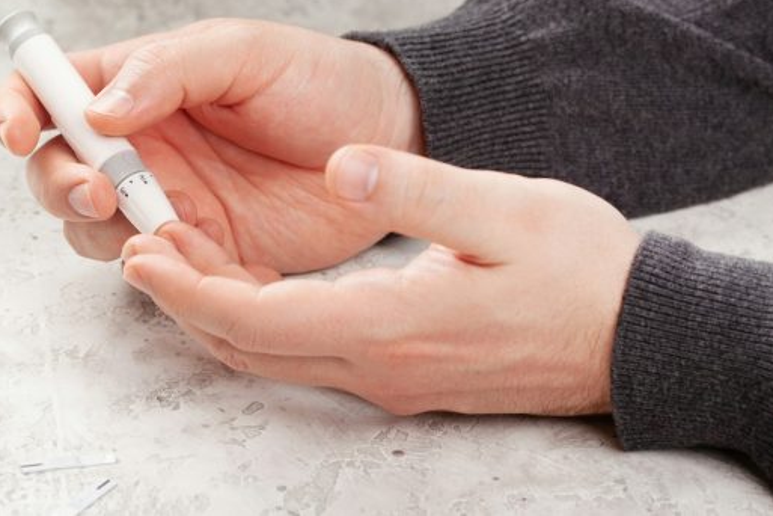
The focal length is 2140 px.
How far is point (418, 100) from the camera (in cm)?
84.7
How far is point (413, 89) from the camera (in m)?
0.850
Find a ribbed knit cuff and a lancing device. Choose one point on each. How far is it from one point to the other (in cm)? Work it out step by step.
Ribbed knit cuff: pixel (701, 349), depth ~ 72.7 cm
Lancing device: pixel (76, 127), depth ~ 78.3 cm
Difference in the image plane ~ 22.9 cm
Depth difference = 78.3 - 72.7 = 5.6 cm
Straight-line distance = sqrt(difference in the image plane**2 + depth difference**2) = sqrt(22.9**2 + 5.6**2) = 23.6 cm
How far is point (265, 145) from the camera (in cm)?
83.2
